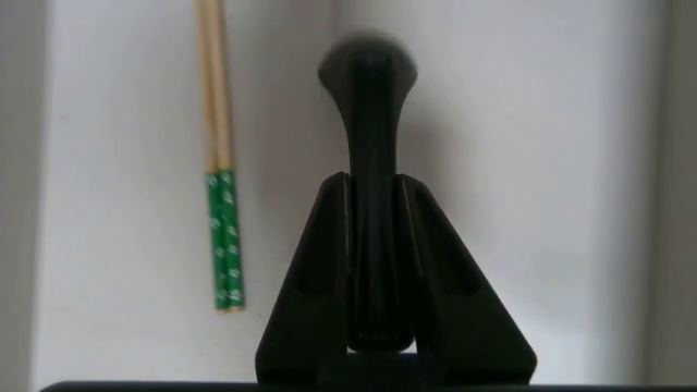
The camera sees the surface at (59, 235) at a depth of 21 cm.
The camera sees the chopsticks at (218, 163) at a depth of 21 cm.
The camera sees the surface at (86, 138) at a depth of 21 cm.
The camera sees the surface at (118, 259) at a depth of 21 cm.
